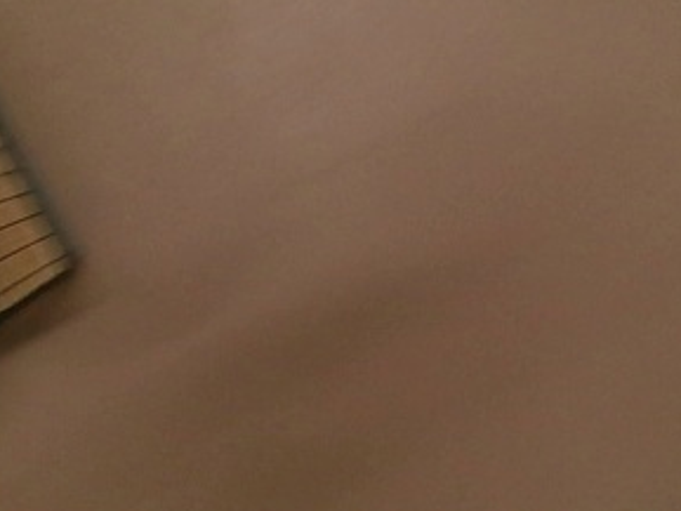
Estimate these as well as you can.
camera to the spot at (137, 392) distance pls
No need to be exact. 0.52 m, roughly.
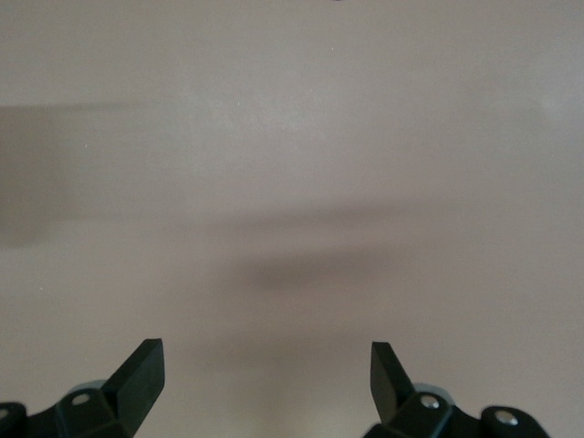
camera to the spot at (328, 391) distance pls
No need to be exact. 0.62 m, roughly.
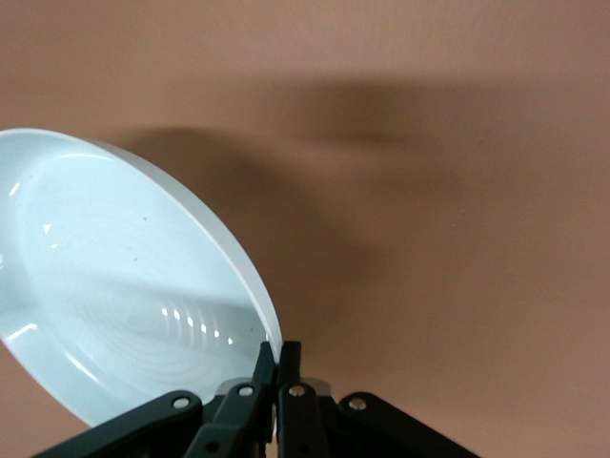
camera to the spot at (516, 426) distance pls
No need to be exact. 0.30 m, roughly.
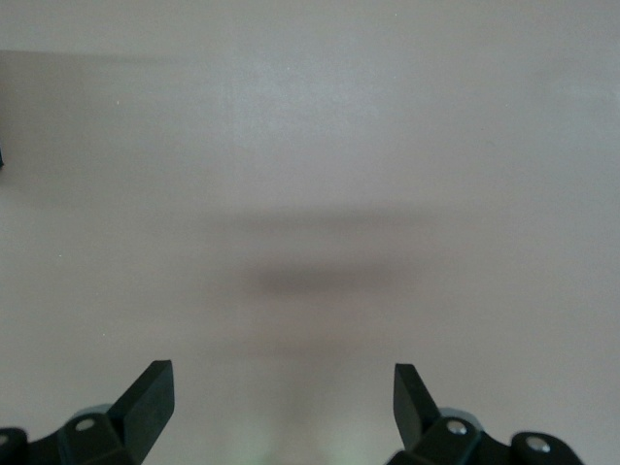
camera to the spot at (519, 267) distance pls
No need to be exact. 0.59 m, roughly.
